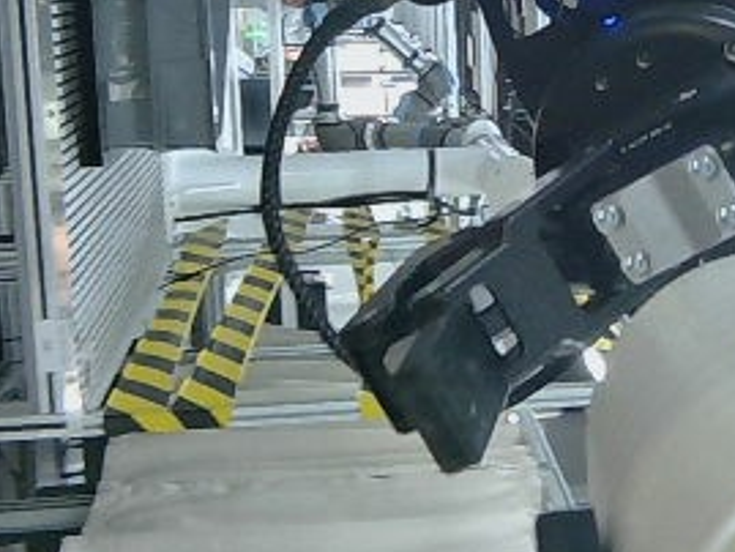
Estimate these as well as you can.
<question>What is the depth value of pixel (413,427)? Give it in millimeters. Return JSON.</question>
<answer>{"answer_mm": 295}</answer>
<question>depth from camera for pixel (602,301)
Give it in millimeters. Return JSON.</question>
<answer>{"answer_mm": 291}</answer>
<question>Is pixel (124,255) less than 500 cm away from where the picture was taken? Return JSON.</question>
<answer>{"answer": true}</answer>
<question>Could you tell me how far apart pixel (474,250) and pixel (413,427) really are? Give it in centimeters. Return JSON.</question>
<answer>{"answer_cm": 4.5}</answer>
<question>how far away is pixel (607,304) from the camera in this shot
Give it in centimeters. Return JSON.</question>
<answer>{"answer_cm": 29.1}</answer>
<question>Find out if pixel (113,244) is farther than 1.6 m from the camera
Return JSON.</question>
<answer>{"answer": true}</answer>
